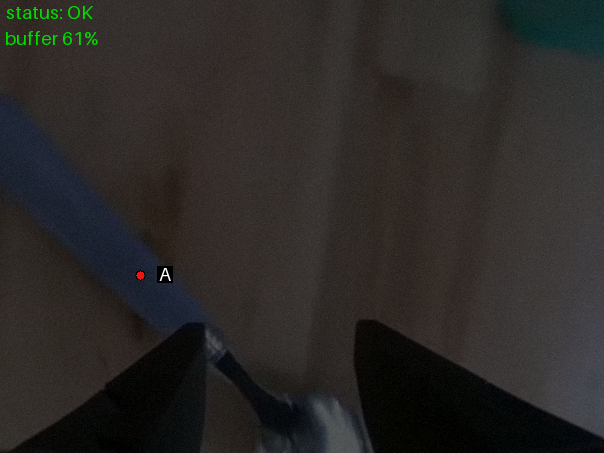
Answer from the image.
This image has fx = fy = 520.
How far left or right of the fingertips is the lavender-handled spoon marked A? 3.6 cm left.
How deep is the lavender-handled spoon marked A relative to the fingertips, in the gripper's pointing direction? 3.6 cm.
